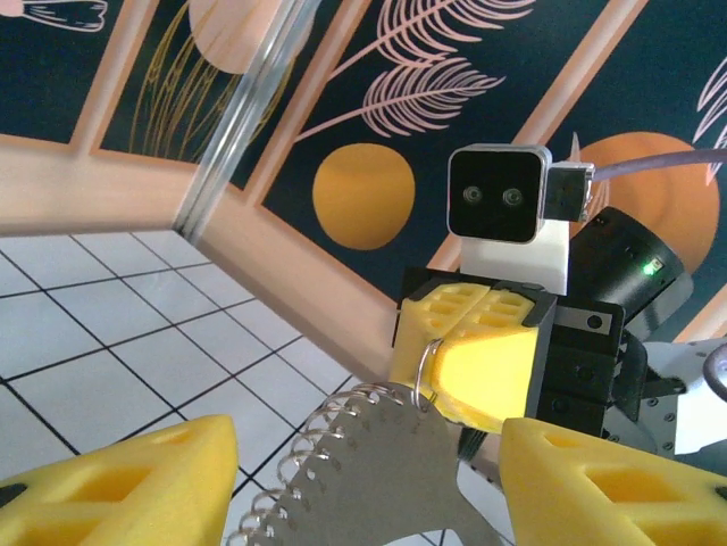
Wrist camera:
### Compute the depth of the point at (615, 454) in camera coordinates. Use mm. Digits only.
74

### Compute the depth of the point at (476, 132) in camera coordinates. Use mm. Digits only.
684

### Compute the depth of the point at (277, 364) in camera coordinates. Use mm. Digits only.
609

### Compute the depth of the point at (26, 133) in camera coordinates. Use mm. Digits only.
500

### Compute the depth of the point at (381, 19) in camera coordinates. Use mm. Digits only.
702

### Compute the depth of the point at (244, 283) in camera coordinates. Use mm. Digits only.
794

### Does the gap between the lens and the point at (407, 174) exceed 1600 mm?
No.

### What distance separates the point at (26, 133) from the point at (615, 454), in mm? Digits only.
627

